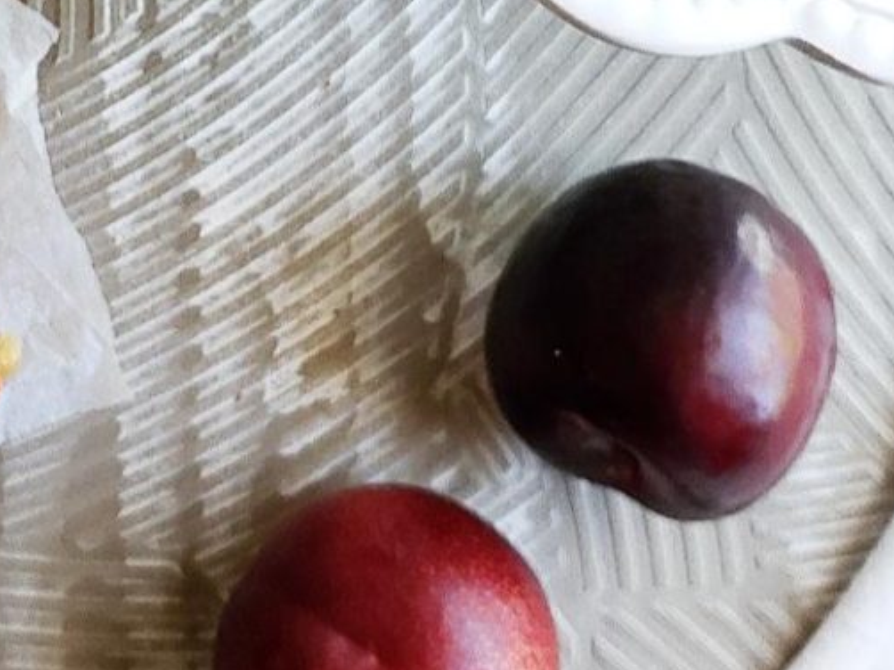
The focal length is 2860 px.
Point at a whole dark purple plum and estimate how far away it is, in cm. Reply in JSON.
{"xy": [666, 337], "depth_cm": 46.8}
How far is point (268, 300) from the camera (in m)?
0.495
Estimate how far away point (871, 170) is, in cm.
50.0
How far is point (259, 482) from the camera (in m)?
0.494
